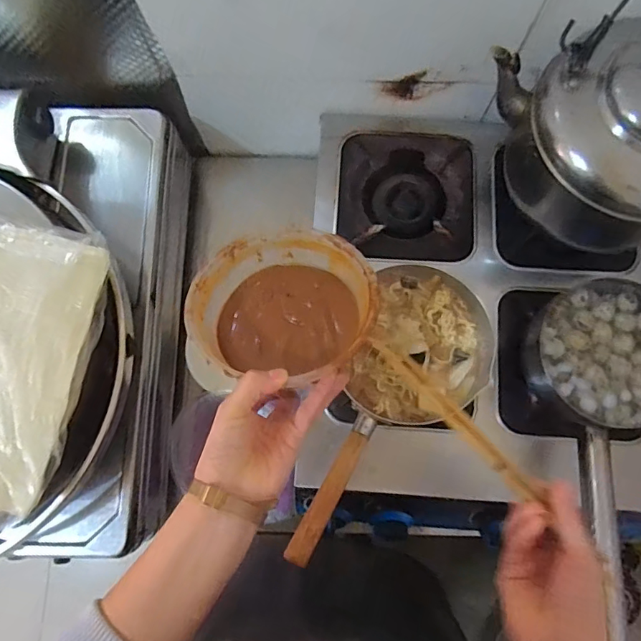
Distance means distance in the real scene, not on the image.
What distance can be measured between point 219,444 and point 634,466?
1.686 feet

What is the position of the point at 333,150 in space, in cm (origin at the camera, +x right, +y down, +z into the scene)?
(1.8, -23.7, 68.3)

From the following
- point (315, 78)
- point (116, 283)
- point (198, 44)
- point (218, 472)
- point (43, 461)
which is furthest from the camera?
point (315, 78)

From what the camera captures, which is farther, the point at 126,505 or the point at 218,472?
the point at 126,505

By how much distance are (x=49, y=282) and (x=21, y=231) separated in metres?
0.076

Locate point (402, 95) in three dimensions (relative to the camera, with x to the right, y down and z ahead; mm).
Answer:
(110, -301, 656)

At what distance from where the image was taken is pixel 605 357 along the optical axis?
1.824 feet

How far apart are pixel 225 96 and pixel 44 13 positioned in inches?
9.08

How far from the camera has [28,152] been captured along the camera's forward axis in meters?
0.580

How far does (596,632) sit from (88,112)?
78.5 cm

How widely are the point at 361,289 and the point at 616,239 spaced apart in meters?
0.373

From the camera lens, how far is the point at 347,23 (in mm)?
687

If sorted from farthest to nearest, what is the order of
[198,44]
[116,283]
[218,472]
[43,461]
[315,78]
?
[315,78] → [198,44] → [116,283] → [43,461] → [218,472]

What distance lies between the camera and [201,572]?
0.325 metres

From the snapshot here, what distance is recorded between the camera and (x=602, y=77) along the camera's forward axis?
485mm

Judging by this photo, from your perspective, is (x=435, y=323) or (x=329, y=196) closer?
(x=435, y=323)

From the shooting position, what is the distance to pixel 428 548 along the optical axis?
1.039 meters

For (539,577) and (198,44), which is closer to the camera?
(539,577)

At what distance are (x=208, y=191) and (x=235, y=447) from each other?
1.780 ft

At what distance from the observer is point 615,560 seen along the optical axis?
0.475 m

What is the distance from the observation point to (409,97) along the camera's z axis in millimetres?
660

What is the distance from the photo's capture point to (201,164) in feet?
2.637

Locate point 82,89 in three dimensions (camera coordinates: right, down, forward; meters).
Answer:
(-0.319, -0.310, 0.658)
